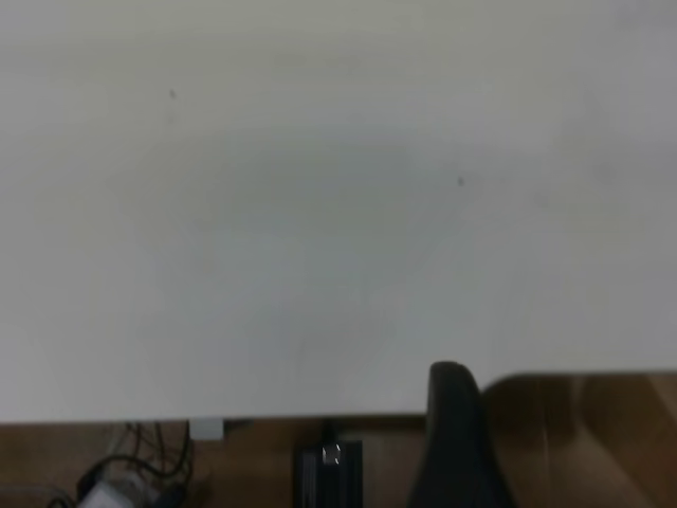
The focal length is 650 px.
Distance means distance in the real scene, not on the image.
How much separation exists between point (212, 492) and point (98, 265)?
0.940 m

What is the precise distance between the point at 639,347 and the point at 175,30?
391 millimetres

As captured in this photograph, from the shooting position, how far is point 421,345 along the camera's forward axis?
42.7 cm

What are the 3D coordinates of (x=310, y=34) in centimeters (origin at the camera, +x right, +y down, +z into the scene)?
(-2.6, -16.6, 47.5)

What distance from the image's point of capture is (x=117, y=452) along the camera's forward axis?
126.6 centimetres

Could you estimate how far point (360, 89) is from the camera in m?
0.467

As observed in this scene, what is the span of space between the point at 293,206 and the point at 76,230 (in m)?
0.144

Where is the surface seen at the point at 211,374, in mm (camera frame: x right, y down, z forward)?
(-86, 72, 415)

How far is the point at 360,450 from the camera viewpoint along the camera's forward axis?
123.4 cm

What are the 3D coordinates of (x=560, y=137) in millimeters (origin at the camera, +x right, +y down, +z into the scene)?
(153, -89, 467)

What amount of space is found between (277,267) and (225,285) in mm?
36

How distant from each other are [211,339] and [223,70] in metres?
0.192

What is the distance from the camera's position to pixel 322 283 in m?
0.433

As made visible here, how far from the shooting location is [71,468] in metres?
1.257

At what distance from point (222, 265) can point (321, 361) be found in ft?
0.301

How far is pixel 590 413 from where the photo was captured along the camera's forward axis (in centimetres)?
128.5

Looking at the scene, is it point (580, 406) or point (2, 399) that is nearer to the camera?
point (2, 399)

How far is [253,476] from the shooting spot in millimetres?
1262

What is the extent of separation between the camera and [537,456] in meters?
1.266

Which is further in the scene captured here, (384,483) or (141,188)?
(384,483)

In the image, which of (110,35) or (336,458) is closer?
(110,35)
